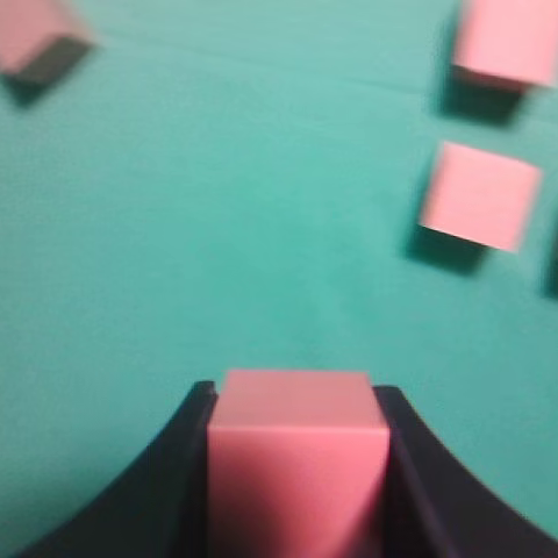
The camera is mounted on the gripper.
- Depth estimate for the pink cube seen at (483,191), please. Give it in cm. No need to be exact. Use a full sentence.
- Looking through the camera, the pink cube seen at (483,191) is about 20 cm away.
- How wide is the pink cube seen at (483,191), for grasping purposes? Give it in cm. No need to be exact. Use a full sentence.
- The width of the pink cube seen at (483,191) is 3 cm.
